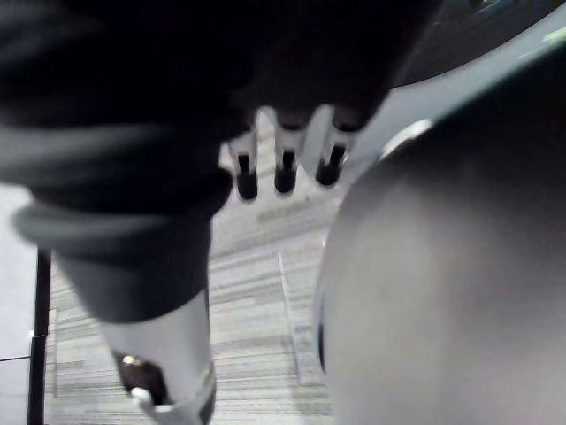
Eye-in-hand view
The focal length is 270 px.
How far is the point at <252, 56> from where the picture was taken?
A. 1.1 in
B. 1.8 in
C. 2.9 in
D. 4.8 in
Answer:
B. 1.8 in
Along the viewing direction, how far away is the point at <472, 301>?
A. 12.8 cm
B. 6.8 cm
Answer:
A. 12.8 cm
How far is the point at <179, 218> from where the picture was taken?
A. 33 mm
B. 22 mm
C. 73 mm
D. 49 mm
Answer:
D. 49 mm
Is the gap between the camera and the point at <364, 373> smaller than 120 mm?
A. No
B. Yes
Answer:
A. No
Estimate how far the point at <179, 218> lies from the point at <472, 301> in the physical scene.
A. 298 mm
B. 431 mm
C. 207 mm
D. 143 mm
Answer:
D. 143 mm
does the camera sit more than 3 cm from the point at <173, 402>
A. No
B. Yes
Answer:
B. Yes
